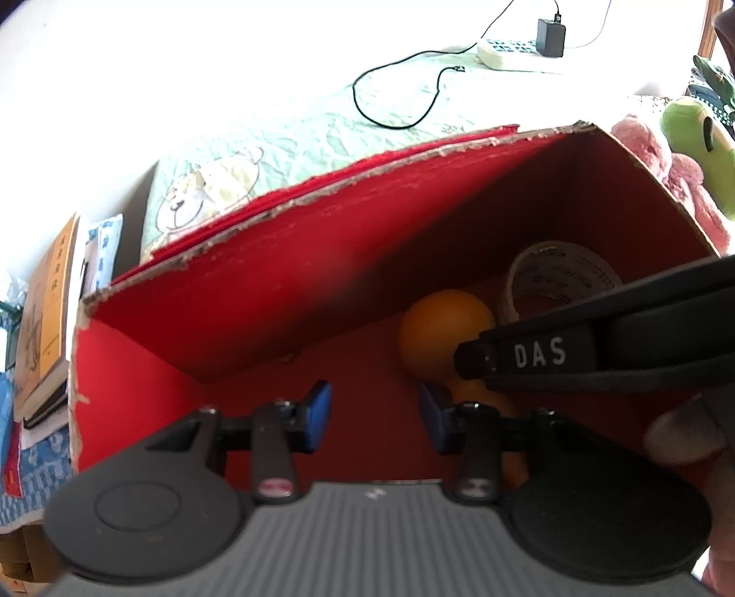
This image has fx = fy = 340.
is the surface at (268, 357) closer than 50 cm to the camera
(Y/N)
Y
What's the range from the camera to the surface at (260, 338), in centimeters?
20.6
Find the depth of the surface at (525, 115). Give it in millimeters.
363
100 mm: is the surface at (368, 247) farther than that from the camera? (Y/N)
Y
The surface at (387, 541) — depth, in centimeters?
4.7
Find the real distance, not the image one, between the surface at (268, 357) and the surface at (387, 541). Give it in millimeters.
199
